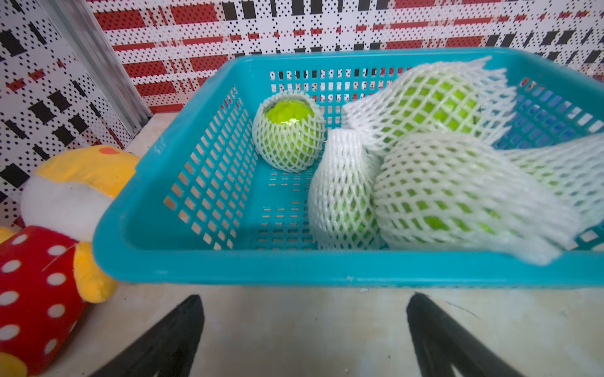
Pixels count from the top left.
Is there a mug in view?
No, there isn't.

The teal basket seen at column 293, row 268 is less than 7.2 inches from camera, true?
Yep.

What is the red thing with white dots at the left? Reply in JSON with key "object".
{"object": "plush toy"}

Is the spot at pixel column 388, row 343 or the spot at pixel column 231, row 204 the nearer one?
The spot at pixel column 388, row 343.

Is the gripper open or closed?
The gripper is open.

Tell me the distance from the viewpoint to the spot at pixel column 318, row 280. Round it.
3 inches.

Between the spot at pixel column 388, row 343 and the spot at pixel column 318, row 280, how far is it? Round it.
5 inches.

